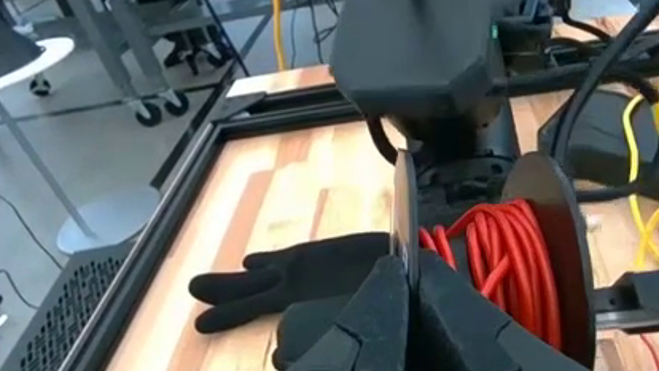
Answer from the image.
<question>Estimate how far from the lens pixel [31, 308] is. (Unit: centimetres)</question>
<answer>169.7 cm or so.</answer>
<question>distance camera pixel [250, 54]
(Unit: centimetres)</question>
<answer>286.1 cm, roughly.</answer>
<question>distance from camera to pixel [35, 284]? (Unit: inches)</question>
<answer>Looks like 70.6 in.</answer>
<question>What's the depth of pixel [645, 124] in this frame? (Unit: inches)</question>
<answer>15.8 in.</answer>
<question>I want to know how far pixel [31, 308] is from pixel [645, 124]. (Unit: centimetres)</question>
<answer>They're about 182.5 cm apart.</answer>
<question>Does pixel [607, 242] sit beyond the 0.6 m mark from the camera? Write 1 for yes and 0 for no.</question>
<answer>0</answer>
